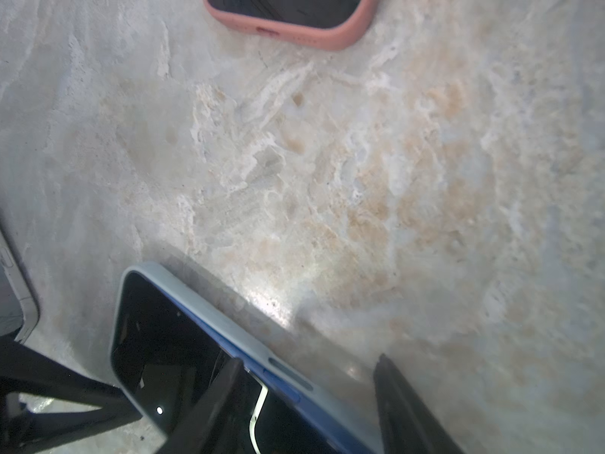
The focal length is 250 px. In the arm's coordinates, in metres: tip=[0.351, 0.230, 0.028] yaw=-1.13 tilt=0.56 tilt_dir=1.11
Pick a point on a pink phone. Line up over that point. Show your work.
Pink phone: at (325, 24)
Going straight down, the gripper lands at: (319, 353)
Gap right in the picture ≈ 0.007 m
Gap up in the picture ≈ 0.116 m
Picture right, in the arm's axes = (cos(yaw), sin(yaw)) = (cos(-1.13), sin(-1.13)) = (0.427, -0.904)
Picture up, in the arm's axes = (-sin(yaw), cos(yaw)) = (0.904, 0.427)
Move = gap right · picture right + gap up · picture up = 0.007 · (0.427, -0.904) + 0.116 · (0.904, 0.427) = (0.108, 0.043) m
Goal = tip + move = (0.351, 0.230) + (0.108, 0.043) = (0.459, 0.273) m
Length of the move = √(0.108² + 0.043²) = 0.116 m
Lined up before the move (within 0.02 m)? 0.116 ≥ 0.02, so no
